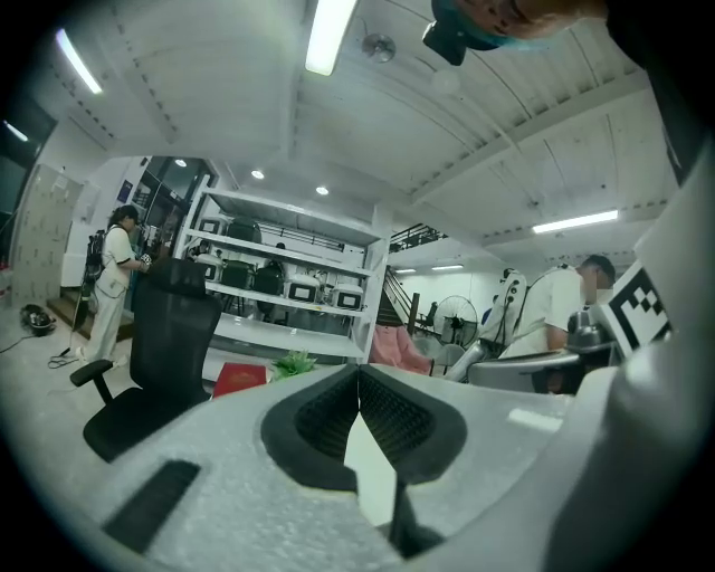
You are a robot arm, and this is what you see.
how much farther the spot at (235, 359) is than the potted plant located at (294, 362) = 1.06m
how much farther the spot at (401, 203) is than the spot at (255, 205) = 1.09m
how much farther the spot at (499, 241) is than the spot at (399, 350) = 0.69m
